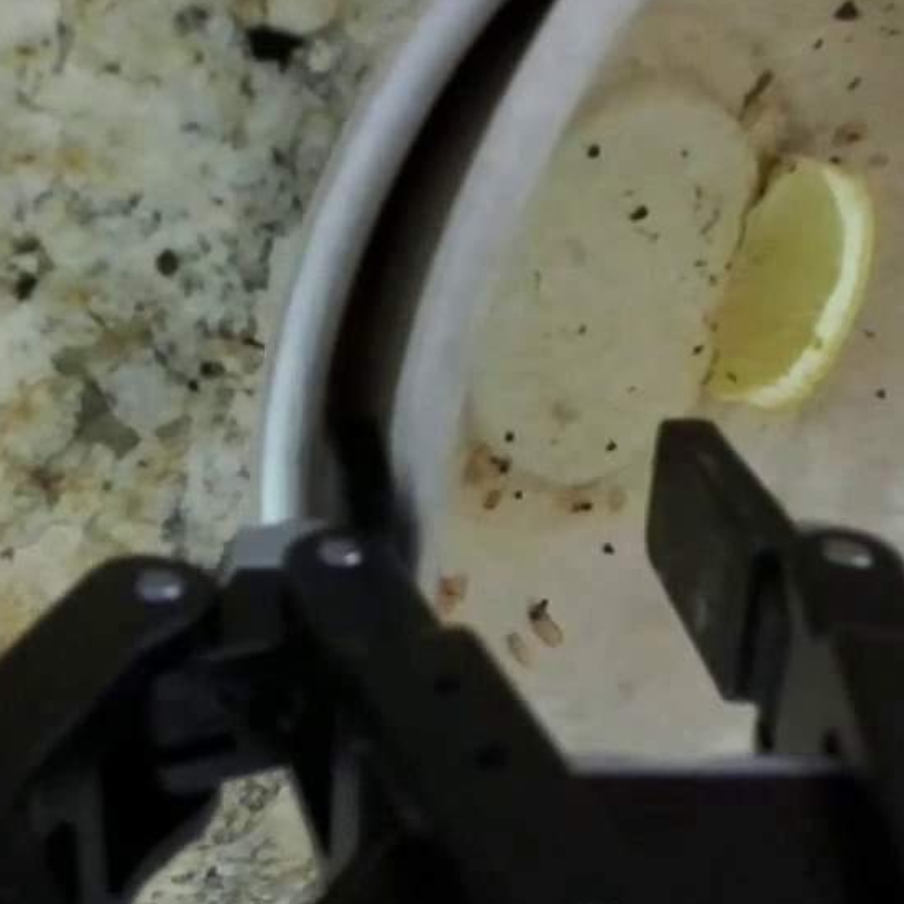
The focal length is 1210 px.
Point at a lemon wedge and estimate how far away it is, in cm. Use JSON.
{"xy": [802, 260], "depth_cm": 24.7}
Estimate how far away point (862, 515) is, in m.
0.281
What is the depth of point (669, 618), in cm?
27.0
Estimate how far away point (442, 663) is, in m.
0.100
